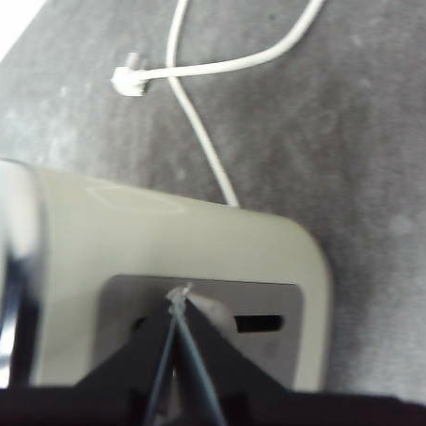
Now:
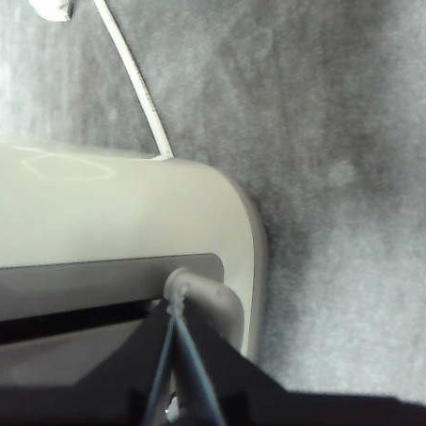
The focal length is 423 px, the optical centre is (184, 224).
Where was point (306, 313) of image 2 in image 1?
[368, 345]
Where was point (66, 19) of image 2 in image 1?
[141, 94]
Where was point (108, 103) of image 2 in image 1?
[177, 165]
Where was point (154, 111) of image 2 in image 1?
[223, 172]
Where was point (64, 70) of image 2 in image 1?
[134, 135]
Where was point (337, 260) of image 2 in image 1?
[397, 297]
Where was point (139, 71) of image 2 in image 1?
[210, 139]
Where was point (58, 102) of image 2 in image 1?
[125, 161]
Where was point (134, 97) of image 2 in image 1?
[203, 160]
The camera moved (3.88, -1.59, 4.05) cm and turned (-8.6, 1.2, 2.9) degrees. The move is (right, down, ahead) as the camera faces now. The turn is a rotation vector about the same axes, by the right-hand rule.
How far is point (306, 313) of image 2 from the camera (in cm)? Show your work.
Same point in image 1: (368, 345)
Lens distortion: small
Corrected for the turn = (368, 345) rotated by (8.6, -1.2, -2.9) degrees = (357, 269)
Shift in x = 357 - 306 = 51 px
Pixels from centre = 357 - 184 = 173 px
Depth = (focal length * move right - pixels from centre * move ahead) / shift = (423 * 3.88 - 173 * 4.05) / 51 = (1641.24 - 700.65) / 51 = 940.59 / 51 = 18.4 cm
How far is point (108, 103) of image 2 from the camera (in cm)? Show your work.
Same point in image 1: (177, 165)
Lens distortion: small
Corrected for the turn = (177, 165) rotated by (8.6, -1.2, -2.9) degrees = (163, 99)
Shift in x = 163 - 108 = 55 px
Pixels from centre = 163 - 184 = -21 px
Depth = (focal length * move right - pixels from centre * move ahead) / shift = (423 * 3.88 - (-21) * 4.05) / 55 = (1641.24 - (-85.05)) / 55 = 1726.29 / 55 = 31.4 cm
